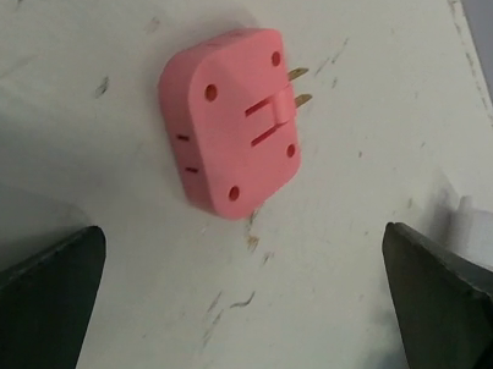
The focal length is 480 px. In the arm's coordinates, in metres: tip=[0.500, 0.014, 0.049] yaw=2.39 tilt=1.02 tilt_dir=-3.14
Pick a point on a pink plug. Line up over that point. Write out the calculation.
Pink plug: at (229, 104)
Going straight down, the gripper lands at: (164, 204)
Gap right in the picture ≈ 0.017 m
Gap up in the picture ≈ 0.036 m
Picture right, in the arm's axes = (cos(yaw), sin(yaw)) = (cos(2.39), sin(2.39)) = (-0.731, 0.683)
Picture up, in the arm's axes = (-sin(yaw), cos(yaw)) = (-0.683, -0.731)
Move = gap right × picture right + gap up × picture up = 0.017 × (-0.731, 0.683) + 0.036 × (-0.683, -0.731) = (-0.037, -0.015) m
Goal = tip + move = (0.500, 0.014) + (-0.037, -0.015) = (0.463, -0.001) m
Length of the move = √((-0.037)² + (-0.015)²) = 0.040 m
Lined up before moving (within 0.02 m)? 0.040 ≥ 0.02, so no
